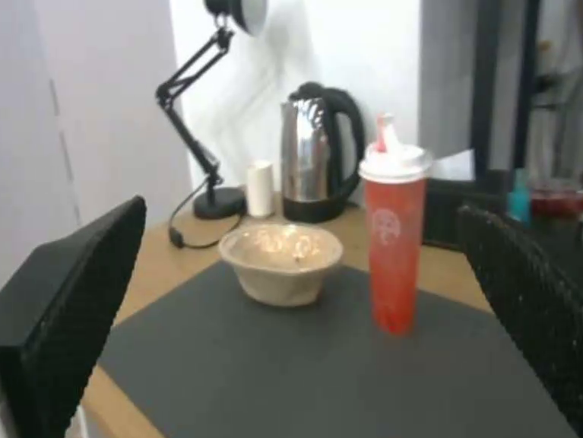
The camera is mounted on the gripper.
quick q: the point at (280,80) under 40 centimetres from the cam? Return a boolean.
False
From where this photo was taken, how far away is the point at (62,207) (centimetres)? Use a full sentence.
In this image, the depth of the point at (62,207) is roughly 111.4 centimetres.
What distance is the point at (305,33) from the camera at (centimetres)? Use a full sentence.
The point at (305,33) sits 92.5 centimetres from the camera.
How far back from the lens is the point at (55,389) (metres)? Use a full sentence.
Seen from the camera, the point at (55,389) lies at a depth of 0.072 metres.
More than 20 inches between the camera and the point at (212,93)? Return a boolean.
True
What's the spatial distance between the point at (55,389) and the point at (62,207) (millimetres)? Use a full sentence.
The actual distance between the point at (55,389) and the point at (62,207) is close to 1241 millimetres.
